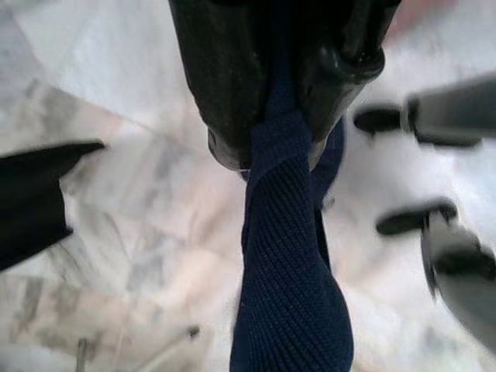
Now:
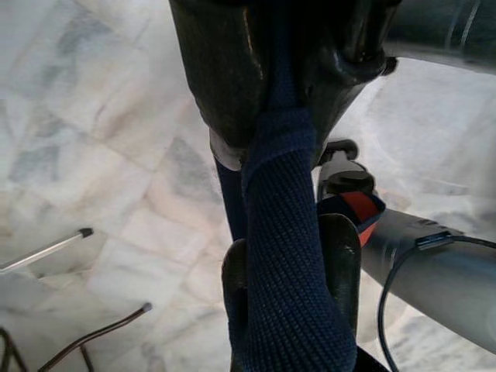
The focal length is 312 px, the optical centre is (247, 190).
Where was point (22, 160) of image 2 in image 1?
[135, 272]
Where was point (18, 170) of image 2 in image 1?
[133, 281]
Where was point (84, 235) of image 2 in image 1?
[191, 335]
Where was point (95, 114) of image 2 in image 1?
[189, 222]
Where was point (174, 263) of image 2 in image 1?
hidden
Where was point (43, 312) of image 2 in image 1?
out of view
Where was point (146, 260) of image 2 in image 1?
hidden
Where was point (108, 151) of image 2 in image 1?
[203, 252]
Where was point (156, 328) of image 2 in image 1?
out of view
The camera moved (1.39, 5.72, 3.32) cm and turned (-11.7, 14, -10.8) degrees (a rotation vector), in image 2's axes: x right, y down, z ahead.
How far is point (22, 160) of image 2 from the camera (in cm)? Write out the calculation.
Match in image 1: (135, 272)
Lens distortion: small
With the camera's turn undone = (135, 272) rotated by (11.7, -14, 10.8) degrees = (34, 181)
Shift in y = 181 − 160 = 21 px
Pixels from centre = 181 − 190 = -9 px
Depth = (focal length × move down − pixels from centre × move ahead) / shift = (312 × 5.72 − (-9) × 3.32) / 21 = (1784.64 − (-29.88)) / 21 = 1814.52 / 21 = 86.4 cm
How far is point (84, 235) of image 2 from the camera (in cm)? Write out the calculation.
Match in image 1: (191, 335)
Lens distortion: small
With the camera's turn undone = (191, 335) rotated by (11.7, -14, 10.8) degrees = (93, 252)
Shift in y = 252 − 235 = 17 px
Pixels from centre = 252 − 190 = 62 px
Depth = (focal length × move down − pixels from centre × move ahead) / shift = (312 × 5.72 − 62 × 3.32) / 17 = (1784.64 − 205.84) / 17 = 1578.8 / 17 = 92.9 cm
